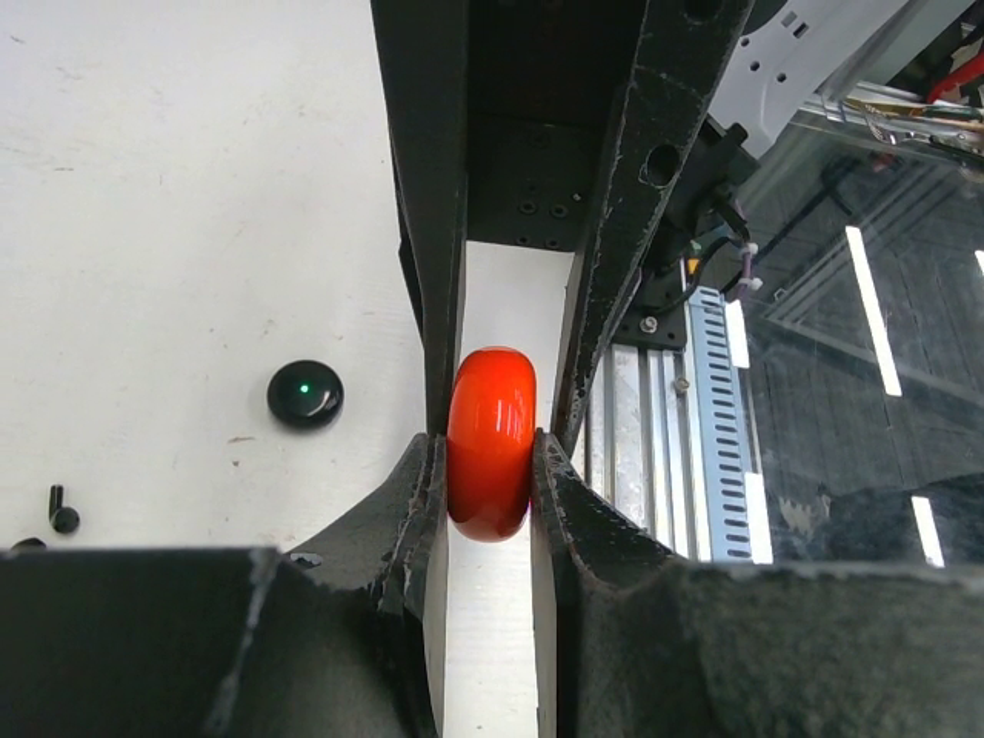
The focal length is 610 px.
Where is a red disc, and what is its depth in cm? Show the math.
Position in the image: (494, 400)
Endpoints: (485, 540), (495, 348)
Size in pixels = sqrt((495 - 485)**2 + (540 - 348)**2) = 192 px
Actual size ~ 4.5 cm
Distance from the camera = focal length * actual size / size in pixels = 610 * 4.5 / 192 = 14.3 cm
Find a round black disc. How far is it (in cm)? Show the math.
Position in the image: (305, 392)
Endpoints: (268, 394), (343, 394)
Size in pixels = 343 - 268 = 75 px
Actual size ~ 4.8 cm
Distance from the camera = focal length * actual size / size in pixels = 610 * 4.8 / 75 = 39.0 cm
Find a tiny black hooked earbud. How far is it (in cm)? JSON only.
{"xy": [63, 518], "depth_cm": 34.3}
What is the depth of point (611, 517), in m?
0.092
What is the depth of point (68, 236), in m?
0.433
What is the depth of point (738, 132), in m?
0.385
